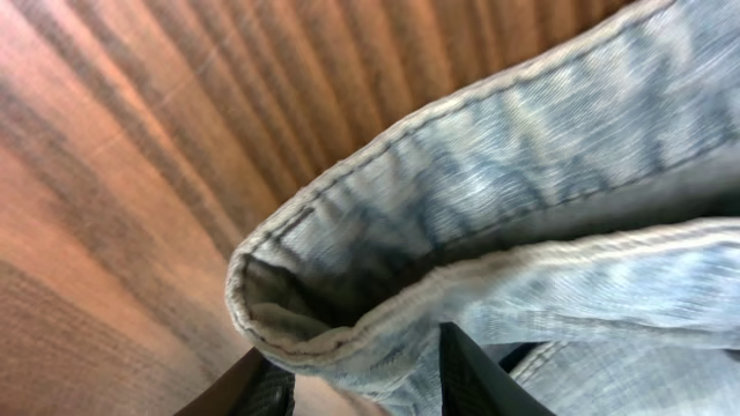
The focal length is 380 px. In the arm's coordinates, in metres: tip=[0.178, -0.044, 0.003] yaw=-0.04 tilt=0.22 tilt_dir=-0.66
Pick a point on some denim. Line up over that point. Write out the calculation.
Denim: pixel (525, 220)
Going straight down, the gripper lands at: (366, 341)
Error right in the picture ≈ 0.045 m
Error up in the picture ≈ 0.025 m
Picture right, in the arm's axes = (cos(yaw), sin(yaw)) = (cos(-0.04), sin(-0.04)) = (0.999, -0.040)
Picture up, in the arm's axes = (-sin(yaw), cos(yaw)) = (0.040, 0.999)
Move = error right * picture right + error up * picture up = 0.045 * (0.999, -0.040) + 0.025 * (0.040, 0.999) = (0.046, 0.023) m
New position = tip + move = (0.178, -0.044) + (0.046, 0.023) = (0.224, -0.021) m
Distance to move = sqrt(0.046^2 + 0.023^2) = 0.051 m
Lined up already (within 0.02 m)? 0.051 >= 0.02, so no
